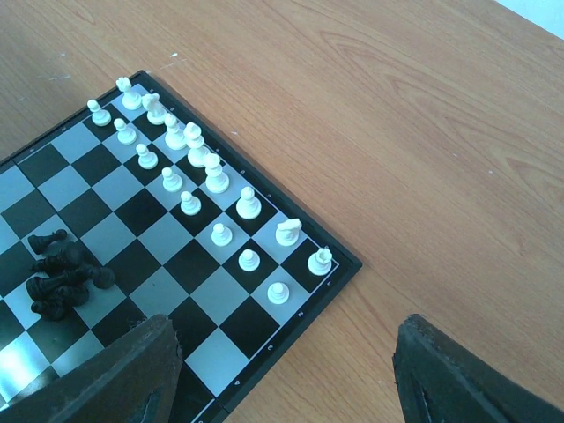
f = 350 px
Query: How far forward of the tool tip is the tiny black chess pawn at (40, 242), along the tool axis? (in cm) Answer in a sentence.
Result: I'd say 14.3 cm.
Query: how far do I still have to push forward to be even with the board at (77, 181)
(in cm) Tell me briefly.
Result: About 19.5 cm.
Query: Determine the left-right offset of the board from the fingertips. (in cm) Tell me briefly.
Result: Roughly 17.6 cm to the left.
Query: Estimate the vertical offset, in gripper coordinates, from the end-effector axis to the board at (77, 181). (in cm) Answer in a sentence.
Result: For the arm to point straight at the board at (77, 181), its up/down shift in the end effector's frame is 3.0 cm down.
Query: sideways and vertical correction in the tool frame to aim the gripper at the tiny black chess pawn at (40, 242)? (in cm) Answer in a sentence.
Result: Move 18.3 cm to the left and 5.9 cm down.
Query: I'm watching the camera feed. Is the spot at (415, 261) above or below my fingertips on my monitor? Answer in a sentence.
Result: The spot at (415, 261) appears above the fingertips in the photo.
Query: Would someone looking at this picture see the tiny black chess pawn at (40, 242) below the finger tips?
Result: No.
